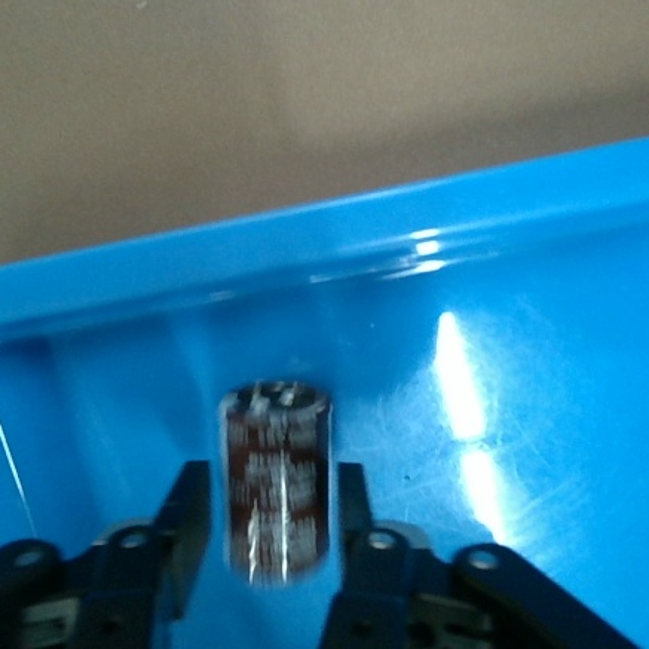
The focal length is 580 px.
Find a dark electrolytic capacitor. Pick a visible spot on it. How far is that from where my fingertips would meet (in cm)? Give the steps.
Where the fingertips would meet: pixel (271, 516), depth ≈ 16.4 cm
Dark electrolytic capacitor: pixel (275, 478), depth ≈ 13.3 cm
Ahead = object depth - fingertip depth = 13.3 - 16.4 = -3.1 cm
Right of the fingertips ≈ 0.3 cm
Down from the fingertips ≈ -2.1 cm
Straight-line distance = √(ahead² + right² + down²) = √((-3.1)² + 0.3² + (-2.1)²) = 3.8 cm
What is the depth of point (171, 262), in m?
0.132
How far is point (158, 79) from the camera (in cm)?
15.5
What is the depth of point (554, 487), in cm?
17.5
